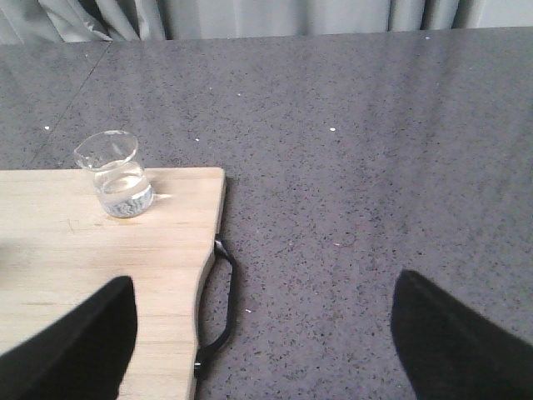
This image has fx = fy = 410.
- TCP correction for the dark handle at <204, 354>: left: 4.2 cm, then down: 12.4 cm
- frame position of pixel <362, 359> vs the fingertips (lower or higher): lower
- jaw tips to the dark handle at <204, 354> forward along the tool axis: 11.6 cm
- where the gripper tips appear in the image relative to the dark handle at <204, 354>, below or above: above
